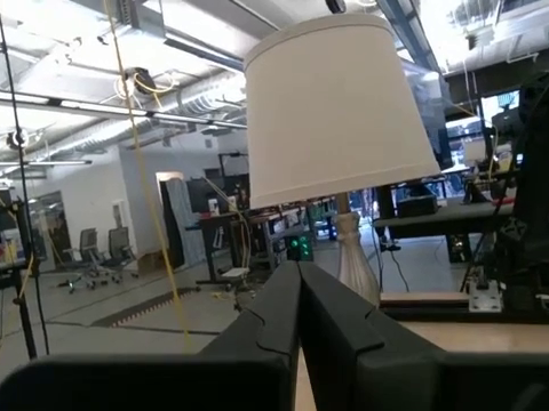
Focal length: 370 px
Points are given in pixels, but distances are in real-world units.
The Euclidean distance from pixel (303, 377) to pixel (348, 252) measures 8.7 inches.
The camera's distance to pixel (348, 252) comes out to 20.4 inches.
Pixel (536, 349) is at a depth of 21.8 inches.
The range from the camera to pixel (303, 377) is 22.9 inches.
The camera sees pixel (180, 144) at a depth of 228.7 inches.
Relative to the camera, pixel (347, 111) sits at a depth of 16.5 inches.
